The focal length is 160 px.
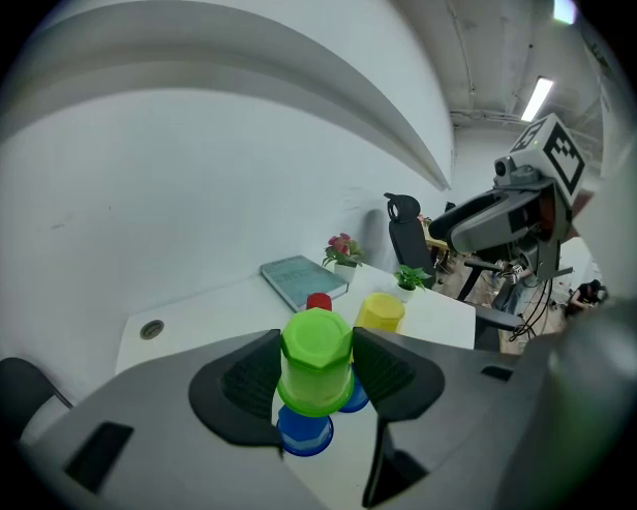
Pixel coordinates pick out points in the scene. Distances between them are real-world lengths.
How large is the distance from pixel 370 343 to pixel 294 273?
0.408 m

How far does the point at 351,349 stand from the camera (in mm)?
91

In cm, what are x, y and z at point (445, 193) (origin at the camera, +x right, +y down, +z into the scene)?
(304.8, -147.4, 302.1)

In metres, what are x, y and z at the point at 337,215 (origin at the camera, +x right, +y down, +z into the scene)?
(0.089, -0.182, 0.706)

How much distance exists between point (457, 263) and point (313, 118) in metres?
4.003

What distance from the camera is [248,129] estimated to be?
0.347 m

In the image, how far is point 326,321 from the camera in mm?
98

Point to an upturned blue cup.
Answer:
(304, 433)

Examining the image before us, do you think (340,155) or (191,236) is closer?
(191,236)

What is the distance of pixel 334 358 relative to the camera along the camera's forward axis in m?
0.081

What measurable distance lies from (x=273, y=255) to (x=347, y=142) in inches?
23.38

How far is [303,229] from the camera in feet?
1.952

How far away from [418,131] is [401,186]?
447 mm

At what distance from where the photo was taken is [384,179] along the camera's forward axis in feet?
2.983

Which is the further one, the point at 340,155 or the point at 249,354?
the point at 340,155

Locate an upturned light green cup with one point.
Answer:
(315, 360)

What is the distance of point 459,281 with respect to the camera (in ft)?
7.148

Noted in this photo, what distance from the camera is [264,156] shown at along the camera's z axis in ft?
1.334

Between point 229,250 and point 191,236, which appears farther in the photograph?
point 229,250
